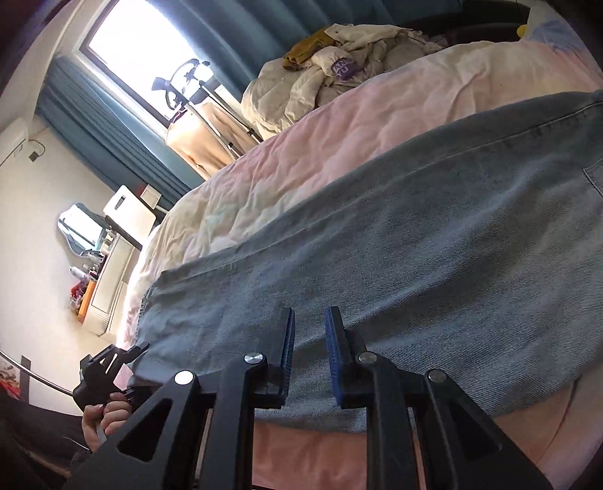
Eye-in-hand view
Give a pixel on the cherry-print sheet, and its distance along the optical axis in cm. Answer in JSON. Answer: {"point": null, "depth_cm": null}
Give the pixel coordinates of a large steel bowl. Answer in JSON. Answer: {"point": null}
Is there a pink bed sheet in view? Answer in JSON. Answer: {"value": true}
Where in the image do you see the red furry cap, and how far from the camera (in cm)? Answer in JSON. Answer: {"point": null, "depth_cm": null}
